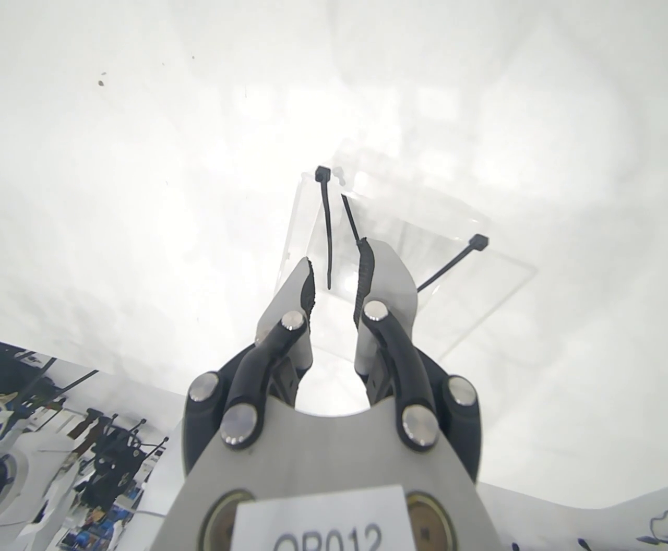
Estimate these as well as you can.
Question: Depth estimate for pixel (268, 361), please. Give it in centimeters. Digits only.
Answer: 6.6

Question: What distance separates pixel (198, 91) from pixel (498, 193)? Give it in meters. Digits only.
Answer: 0.151

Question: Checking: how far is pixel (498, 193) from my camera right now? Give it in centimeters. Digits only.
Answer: 11.0

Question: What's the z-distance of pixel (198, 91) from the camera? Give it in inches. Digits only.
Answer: 4.4

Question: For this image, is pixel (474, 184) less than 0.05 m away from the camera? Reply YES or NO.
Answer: NO

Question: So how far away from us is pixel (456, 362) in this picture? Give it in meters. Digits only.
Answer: 0.176

